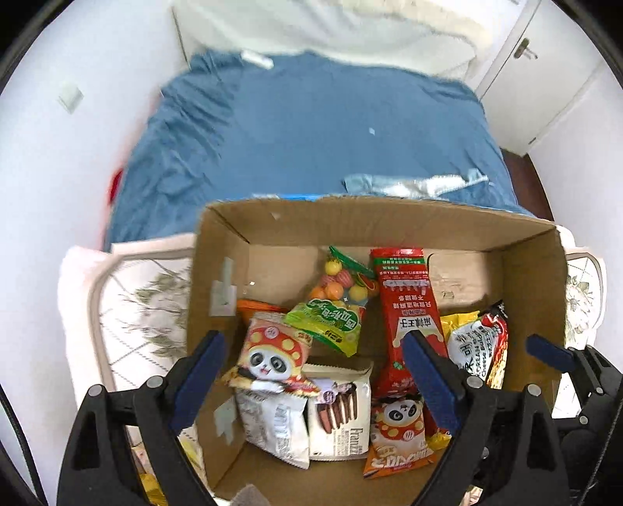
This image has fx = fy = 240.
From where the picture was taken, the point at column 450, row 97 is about 77.4 cm away.
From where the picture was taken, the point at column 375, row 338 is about 23.8 cm away.
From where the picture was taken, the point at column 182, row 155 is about 64.6 cm away.
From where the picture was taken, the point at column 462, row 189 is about 46.1 cm away.
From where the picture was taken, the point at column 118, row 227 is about 55.0 cm away.
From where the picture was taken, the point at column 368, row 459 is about 17.5 cm away.
